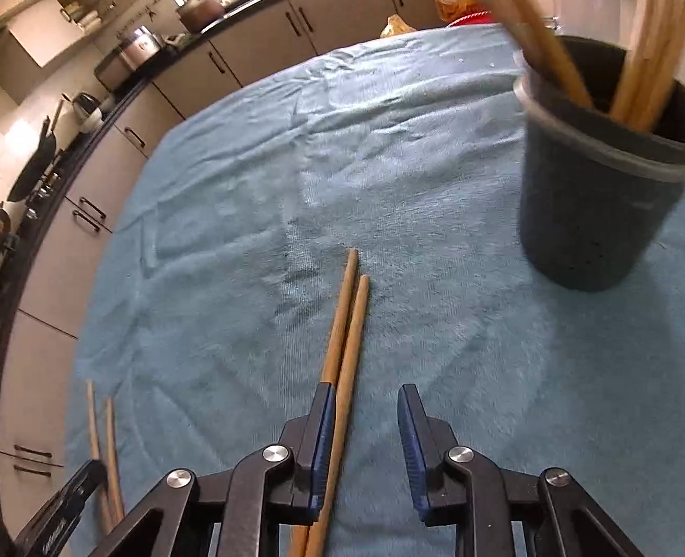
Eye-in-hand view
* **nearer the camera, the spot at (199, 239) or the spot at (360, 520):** spot at (360, 520)
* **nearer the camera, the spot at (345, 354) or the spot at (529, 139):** spot at (529, 139)
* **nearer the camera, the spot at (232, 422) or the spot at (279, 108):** spot at (232, 422)
